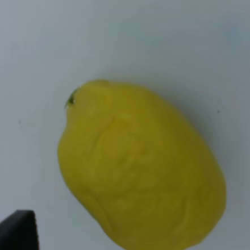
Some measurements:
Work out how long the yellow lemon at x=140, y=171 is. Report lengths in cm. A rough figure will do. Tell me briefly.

The real-world length of the yellow lemon at x=140, y=171 comes to approximately 9 cm.

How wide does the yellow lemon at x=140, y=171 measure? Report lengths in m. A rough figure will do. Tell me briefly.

The estimated width of the yellow lemon at x=140, y=171 is 0.06 m.

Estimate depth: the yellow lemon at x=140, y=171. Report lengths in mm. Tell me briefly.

The yellow lemon at x=140, y=171 is at a depth of 144 mm.

